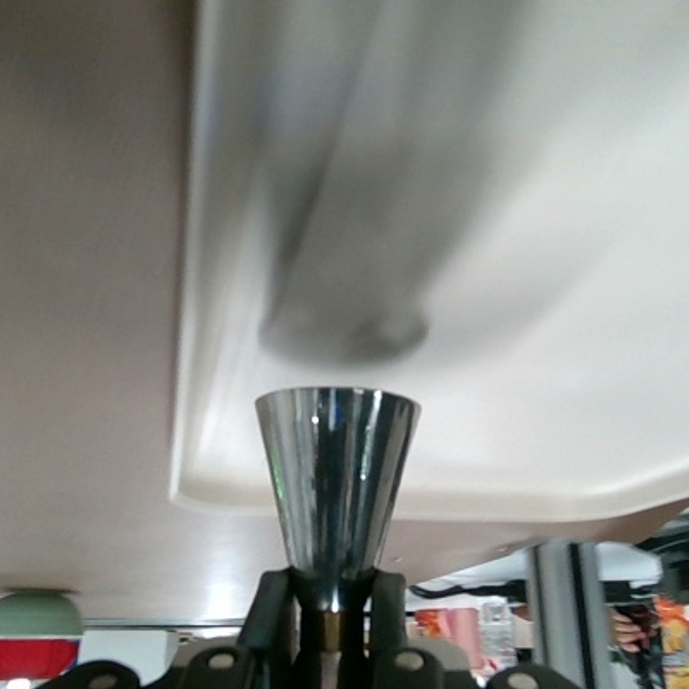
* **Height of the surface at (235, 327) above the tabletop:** 0.0 cm
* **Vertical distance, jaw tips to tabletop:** 7.0 cm
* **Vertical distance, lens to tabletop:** 7.3 cm
